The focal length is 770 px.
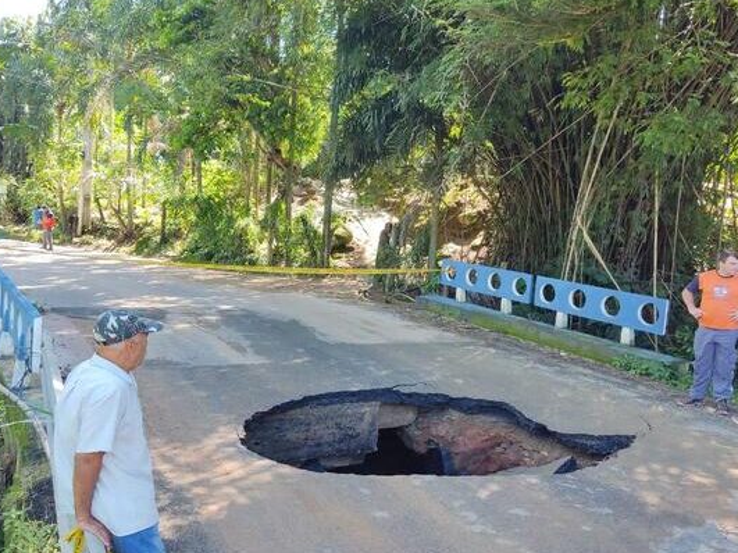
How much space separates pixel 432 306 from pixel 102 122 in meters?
18.8

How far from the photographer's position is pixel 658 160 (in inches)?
344

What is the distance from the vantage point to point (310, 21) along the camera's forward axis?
14.1 metres

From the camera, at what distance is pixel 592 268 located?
10.0 metres

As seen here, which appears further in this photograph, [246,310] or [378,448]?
[246,310]

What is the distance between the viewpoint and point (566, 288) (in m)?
9.58

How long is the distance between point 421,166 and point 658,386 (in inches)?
267

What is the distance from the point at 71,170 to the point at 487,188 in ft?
72.1

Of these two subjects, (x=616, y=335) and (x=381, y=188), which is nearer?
(x=616, y=335)

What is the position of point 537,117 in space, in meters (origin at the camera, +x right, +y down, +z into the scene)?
(2.31, -2.19, 10.62)

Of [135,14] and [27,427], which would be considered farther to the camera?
[135,14]

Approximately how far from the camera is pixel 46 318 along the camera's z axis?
9.68m

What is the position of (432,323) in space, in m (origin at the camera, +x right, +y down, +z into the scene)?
(0.90, 0.66, 10.90)

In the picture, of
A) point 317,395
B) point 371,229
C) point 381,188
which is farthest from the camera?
point 371,229

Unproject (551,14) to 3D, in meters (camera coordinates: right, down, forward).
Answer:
(1.71, -2.46, 7.25)

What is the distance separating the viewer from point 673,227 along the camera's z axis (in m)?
9.94

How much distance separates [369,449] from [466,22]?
4707mm

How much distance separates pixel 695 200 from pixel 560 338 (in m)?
2.61

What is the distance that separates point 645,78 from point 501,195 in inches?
161

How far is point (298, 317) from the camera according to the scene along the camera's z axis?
35.2 feet

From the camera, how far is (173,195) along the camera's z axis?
22.1m

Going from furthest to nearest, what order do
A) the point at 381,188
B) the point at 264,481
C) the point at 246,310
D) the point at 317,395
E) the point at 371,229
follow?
1. the point at 371,229
2. the point at 381,188
3. the point at 246,310
4. the point at 317,395
5. the point at 264,481

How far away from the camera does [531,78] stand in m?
9.41
